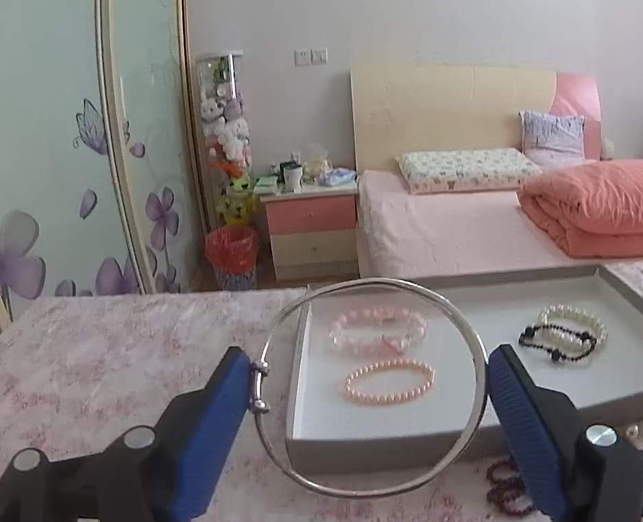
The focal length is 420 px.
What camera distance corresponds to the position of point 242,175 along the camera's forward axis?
2.136 metres

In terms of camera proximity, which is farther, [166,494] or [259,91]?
[259,91]

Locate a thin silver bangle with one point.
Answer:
(373,489)

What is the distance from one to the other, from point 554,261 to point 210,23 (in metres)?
2.040

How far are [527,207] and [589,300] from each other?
1248 mm

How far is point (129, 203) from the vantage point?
1.486 m

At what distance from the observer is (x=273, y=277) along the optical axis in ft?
7.120

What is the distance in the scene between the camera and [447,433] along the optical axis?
22.6 cm

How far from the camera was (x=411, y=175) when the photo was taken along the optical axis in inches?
72.93

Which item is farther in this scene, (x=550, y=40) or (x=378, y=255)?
(x=550, y=40)

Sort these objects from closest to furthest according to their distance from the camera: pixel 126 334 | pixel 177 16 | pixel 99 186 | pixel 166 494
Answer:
pixel 166 494, pixel 126 334, pixel 99 186, pixel 177 16

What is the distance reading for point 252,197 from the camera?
2.111m

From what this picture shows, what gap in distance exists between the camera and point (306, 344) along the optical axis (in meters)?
0.362

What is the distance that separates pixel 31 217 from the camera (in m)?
0.948

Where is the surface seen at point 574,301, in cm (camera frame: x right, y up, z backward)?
(26.6, -4.6, -38.8)

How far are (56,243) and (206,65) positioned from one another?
4.290 ft

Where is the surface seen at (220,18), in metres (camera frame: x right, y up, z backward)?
(-0.586, 1.300, -1.975)

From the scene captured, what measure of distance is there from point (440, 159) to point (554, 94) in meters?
0.876
